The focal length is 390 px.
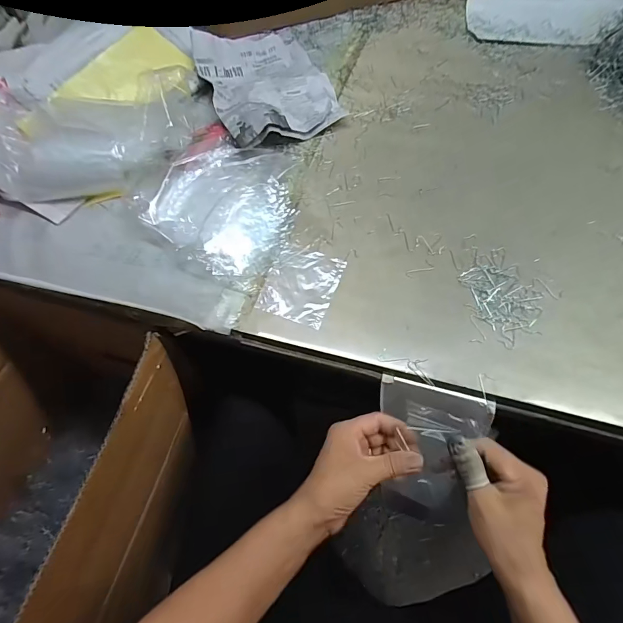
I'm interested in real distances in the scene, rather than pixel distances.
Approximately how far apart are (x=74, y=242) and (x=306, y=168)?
0.339 meters

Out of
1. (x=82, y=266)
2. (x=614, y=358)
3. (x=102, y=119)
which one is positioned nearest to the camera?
(x=614, y=358)

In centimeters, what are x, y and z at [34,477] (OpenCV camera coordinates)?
(-52.8, 31.6, 74.5)

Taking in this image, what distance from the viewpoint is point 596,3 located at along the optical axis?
2.287ft

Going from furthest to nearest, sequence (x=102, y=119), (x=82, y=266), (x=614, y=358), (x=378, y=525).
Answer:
1. (x=378, y=525)
2. (x=102, y=119)
3. (x=82, y=266)
4. (x=614, y=358)

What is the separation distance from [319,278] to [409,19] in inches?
25.73

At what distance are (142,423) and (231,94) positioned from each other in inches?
21.37

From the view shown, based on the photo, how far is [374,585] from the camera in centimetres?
95.2

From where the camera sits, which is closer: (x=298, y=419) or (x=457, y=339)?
(x=457, y=339)

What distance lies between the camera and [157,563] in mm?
546

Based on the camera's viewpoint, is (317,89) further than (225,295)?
Yes

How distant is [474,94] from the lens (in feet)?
2.132

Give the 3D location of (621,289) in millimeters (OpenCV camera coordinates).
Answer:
(366, -26, 461)

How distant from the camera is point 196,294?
0.481 meters

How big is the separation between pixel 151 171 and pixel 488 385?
0.510 meters

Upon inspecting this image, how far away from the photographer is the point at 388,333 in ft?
1.454

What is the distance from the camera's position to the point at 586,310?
445 mm

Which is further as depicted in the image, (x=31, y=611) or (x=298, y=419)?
(x=298, y=419)

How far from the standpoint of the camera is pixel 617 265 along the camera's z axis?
47.3 centimetres

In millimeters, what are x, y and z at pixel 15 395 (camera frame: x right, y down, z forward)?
(-519, 147, 684)

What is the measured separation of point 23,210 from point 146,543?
1.637 ft

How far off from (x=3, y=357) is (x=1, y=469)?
0.685ft

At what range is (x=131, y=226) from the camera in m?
0.527
